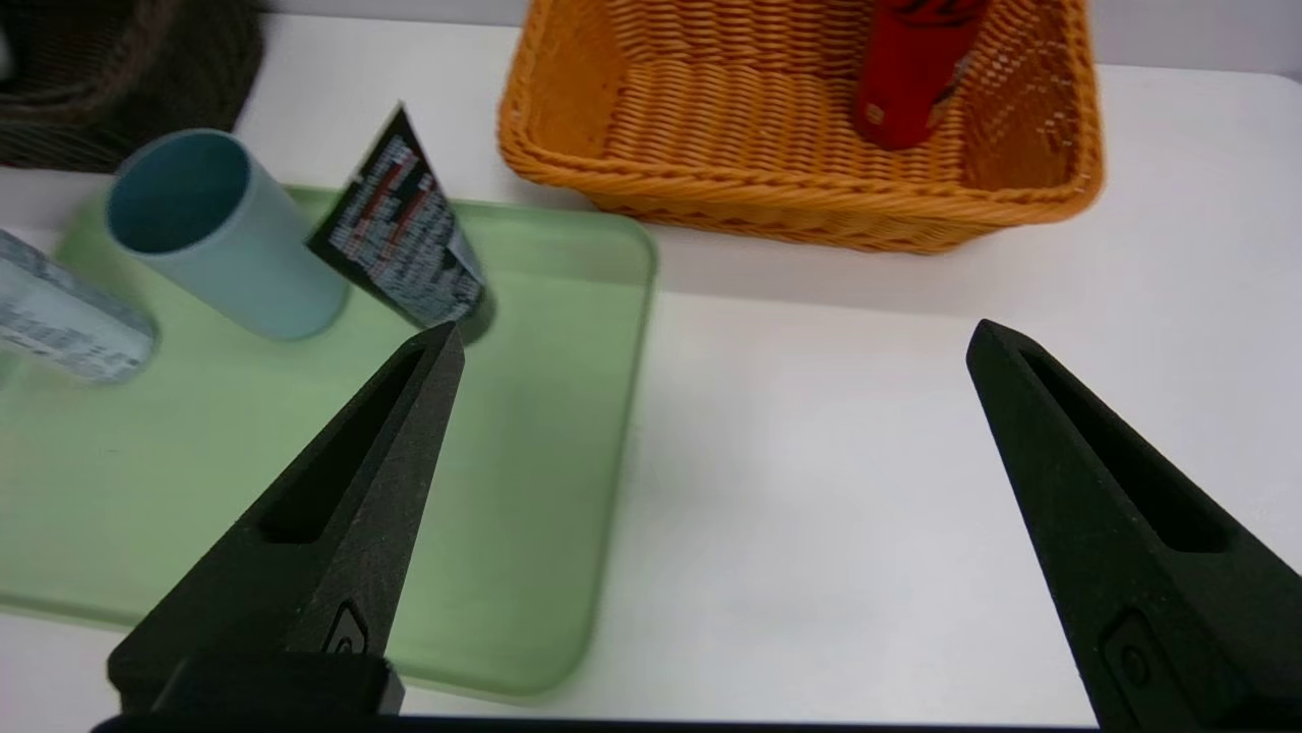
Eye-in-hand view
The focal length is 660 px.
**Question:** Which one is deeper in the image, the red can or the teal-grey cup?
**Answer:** The red can.

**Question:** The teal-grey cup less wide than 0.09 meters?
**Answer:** Yes.

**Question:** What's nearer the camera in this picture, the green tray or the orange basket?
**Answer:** The orange basket.

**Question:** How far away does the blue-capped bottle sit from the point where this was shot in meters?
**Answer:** About 0.334 meters.

